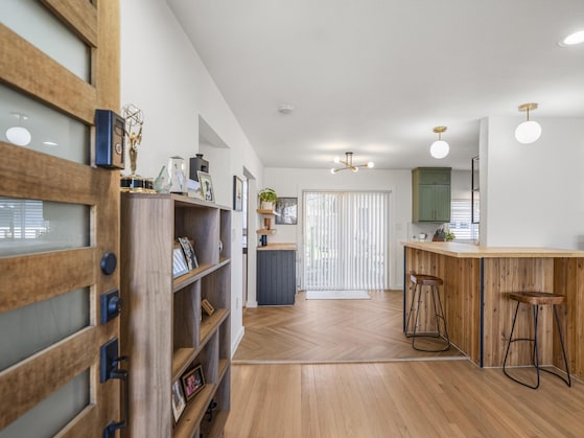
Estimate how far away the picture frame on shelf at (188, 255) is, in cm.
145.7
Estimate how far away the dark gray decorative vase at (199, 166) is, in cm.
200.4
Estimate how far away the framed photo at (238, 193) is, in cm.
361.7
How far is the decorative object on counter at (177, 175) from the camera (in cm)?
132.1
